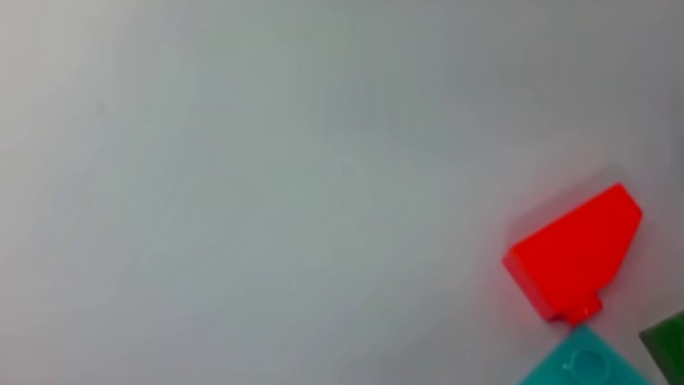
**What's the actual width across the red wedge?**
1.8 cm.

**The red wedge length?**
3.0 cm.

